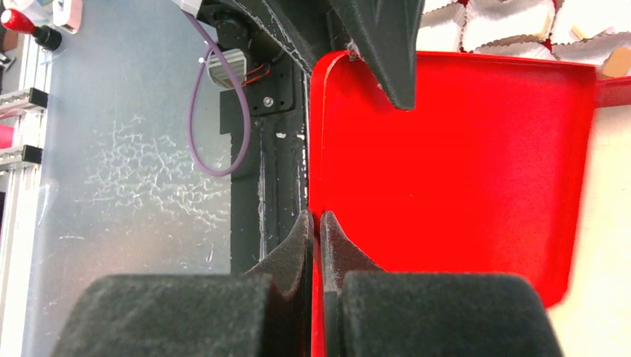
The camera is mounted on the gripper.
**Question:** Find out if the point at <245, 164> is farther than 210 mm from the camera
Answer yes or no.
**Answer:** Yes.

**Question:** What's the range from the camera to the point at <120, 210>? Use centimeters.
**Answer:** 50.4 cm.

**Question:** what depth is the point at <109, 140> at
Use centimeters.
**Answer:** 53.6 cm.

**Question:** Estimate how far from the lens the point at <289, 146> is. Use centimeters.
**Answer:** 43.0 cm.

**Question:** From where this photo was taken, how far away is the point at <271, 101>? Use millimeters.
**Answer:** 440 mm.

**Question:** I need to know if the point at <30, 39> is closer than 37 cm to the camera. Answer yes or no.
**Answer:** No.

